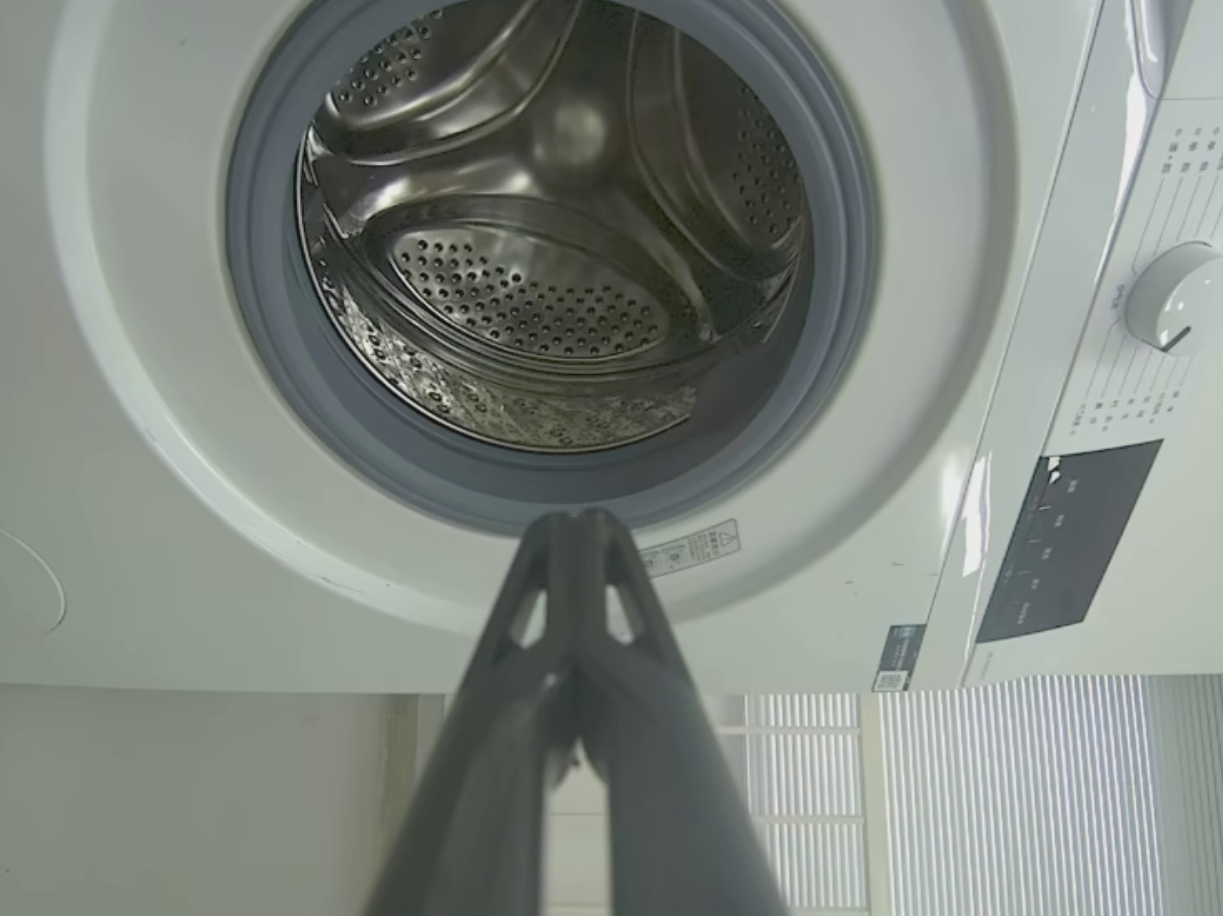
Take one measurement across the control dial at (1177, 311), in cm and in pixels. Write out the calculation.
Physical span ≈ 5.7 cm
Edges: (1156, 349), (1214, 248)
Apparent span = √((1214 − 1156)² + (349 − 248)²) = 116 px
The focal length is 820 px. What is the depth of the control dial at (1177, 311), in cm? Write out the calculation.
Distance = focal length × physical span / apparent span = 820 × 5.7 / 116 = 40.3 cm
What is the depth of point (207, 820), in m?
1.00
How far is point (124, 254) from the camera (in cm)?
42.9
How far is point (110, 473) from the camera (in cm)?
48.9
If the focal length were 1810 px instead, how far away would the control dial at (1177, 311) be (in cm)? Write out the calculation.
Distance = focal length × physical span / apparent span = 1810 × 5.7 / 116 = 88.9 cm
